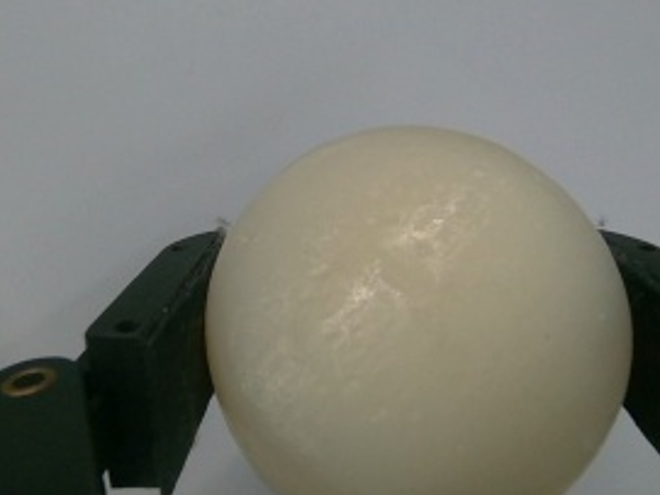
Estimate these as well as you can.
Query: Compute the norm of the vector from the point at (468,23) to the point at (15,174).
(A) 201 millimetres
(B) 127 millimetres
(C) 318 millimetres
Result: A
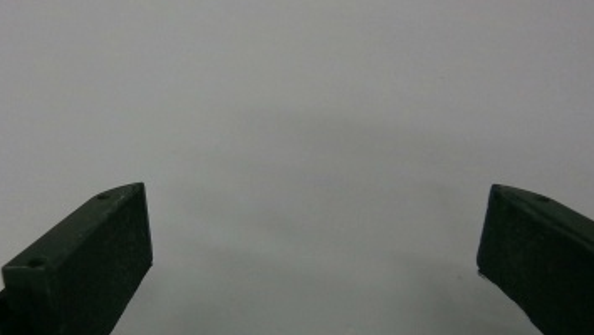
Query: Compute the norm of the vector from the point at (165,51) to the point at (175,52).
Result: 6 millimetres.
